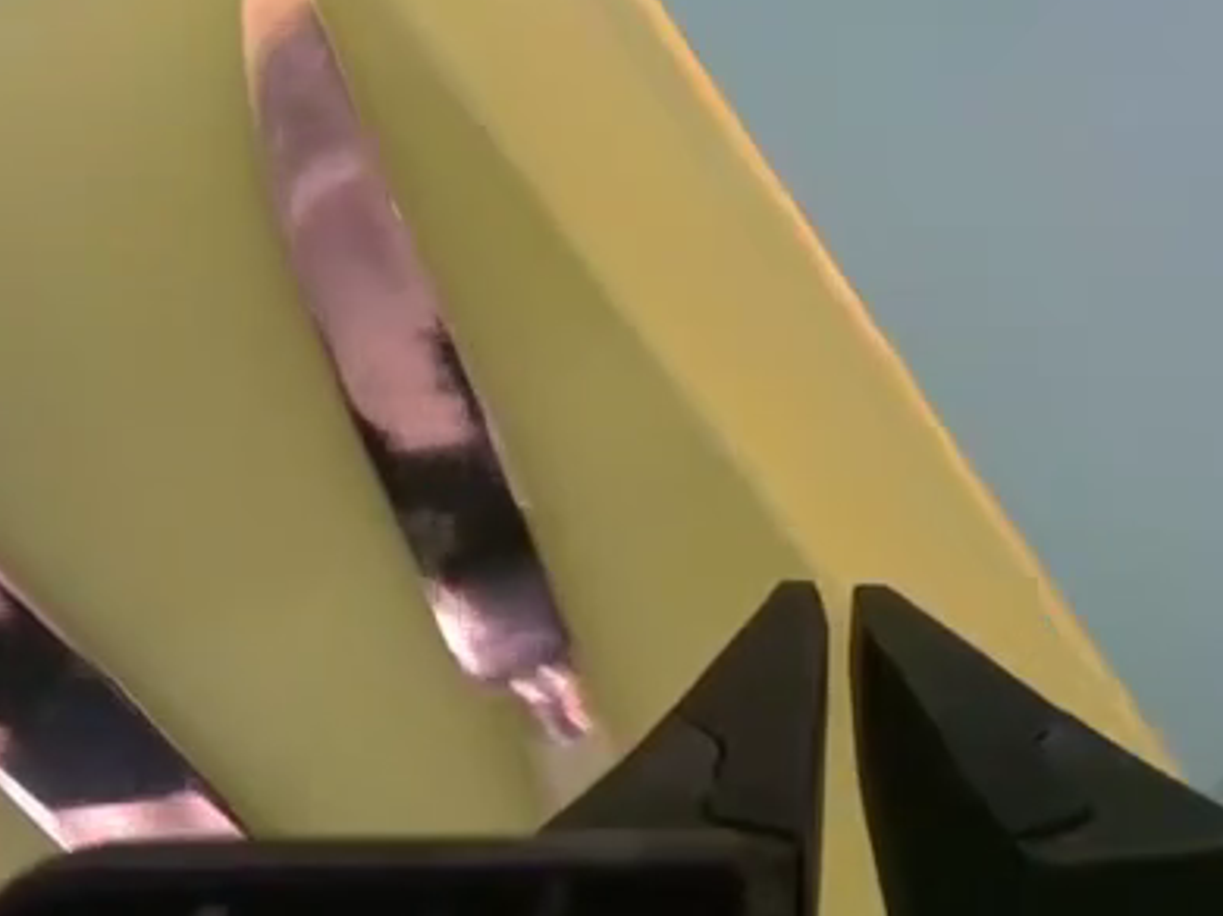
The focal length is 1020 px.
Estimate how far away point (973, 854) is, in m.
0.065
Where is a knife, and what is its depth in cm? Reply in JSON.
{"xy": [365, 280], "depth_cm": 16.1}
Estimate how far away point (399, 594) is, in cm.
16.9
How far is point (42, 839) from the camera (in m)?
0.154
